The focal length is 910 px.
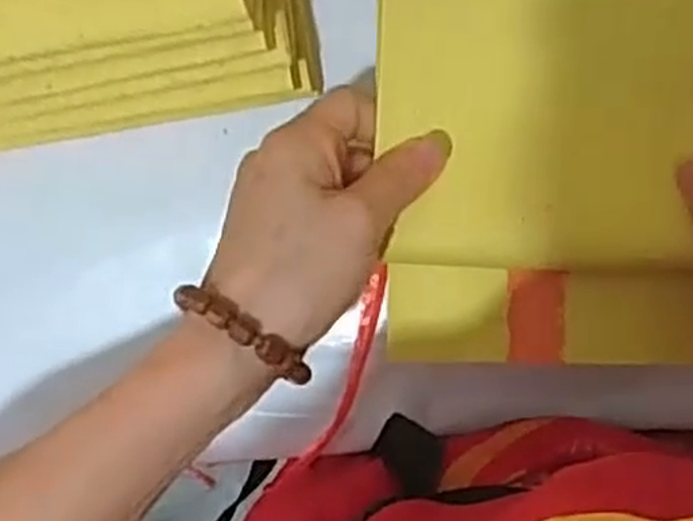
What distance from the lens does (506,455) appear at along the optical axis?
0.363m

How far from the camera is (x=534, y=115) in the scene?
0.351 meters

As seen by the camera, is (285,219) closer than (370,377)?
Yes

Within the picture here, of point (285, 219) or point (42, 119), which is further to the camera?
point (42, 119)

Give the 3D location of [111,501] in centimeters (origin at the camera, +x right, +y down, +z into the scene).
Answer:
(-7.1, 7.4, 30.1)

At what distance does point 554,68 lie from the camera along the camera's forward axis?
35.3 cm

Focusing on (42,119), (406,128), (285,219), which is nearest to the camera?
(285,219)

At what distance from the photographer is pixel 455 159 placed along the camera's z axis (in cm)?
35.2

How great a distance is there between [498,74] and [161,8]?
12.7 centimetres

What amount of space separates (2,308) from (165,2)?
18.0 cm

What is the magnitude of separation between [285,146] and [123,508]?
0.129 m

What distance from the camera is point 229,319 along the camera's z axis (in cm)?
30.2

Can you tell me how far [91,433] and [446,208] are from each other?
0.147m

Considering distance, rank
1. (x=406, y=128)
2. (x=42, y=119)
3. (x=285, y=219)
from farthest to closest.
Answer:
(x=42, y=119), (x=406, y=128), (x=285, y=219)

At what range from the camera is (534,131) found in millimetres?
350

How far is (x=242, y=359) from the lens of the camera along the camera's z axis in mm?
304

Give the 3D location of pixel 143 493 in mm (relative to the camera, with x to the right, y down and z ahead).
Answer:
(-62, 74, 307)

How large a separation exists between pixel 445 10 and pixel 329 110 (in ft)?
0.212

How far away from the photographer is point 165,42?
0.350 meters

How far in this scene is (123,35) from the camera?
344 mm

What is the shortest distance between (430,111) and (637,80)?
8.4 centimetres

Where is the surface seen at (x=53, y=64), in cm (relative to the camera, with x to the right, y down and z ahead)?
(-10.8, -7.5, 36.8)
